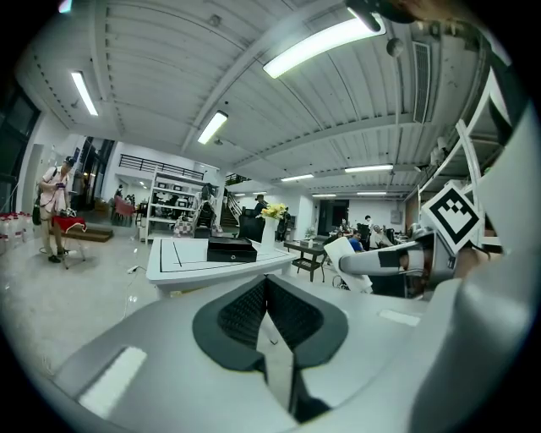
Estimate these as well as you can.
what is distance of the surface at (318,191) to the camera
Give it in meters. 5.408 m
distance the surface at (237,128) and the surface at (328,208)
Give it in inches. 183.3 in
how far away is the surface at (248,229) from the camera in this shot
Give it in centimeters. 270.0 cm
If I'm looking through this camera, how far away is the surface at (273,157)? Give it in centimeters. 381.0 cm
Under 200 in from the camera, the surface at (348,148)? Yep
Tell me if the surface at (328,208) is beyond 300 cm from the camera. Yep
